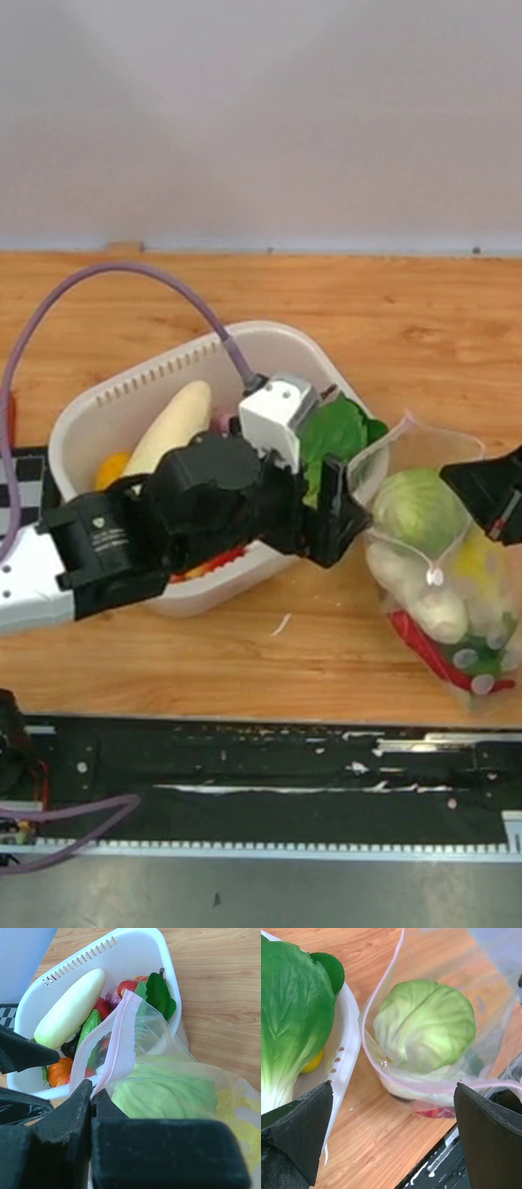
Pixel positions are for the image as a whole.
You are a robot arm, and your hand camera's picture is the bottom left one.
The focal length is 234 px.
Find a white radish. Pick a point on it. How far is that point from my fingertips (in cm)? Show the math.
Where the fingertips would meet: at (92, 1085), depth ≈ 14.9 cm
White radish: at (70, 1009), depth ≈ 45.7 cm
Ahead = object depth - fingertip depth = 45.7 - 14.9 = 30.8 cm
Right of the fingertips ≈ -5.7 cm
Down from the fingertips ≈ -11.1 cm
Total distance = √(ahead² + right² + down²) = √(30.8² + (-5.7)² + (-11.1)²) = 33.2 cm
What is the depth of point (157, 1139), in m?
0.032
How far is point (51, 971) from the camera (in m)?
0.501
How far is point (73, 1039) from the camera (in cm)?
49.7
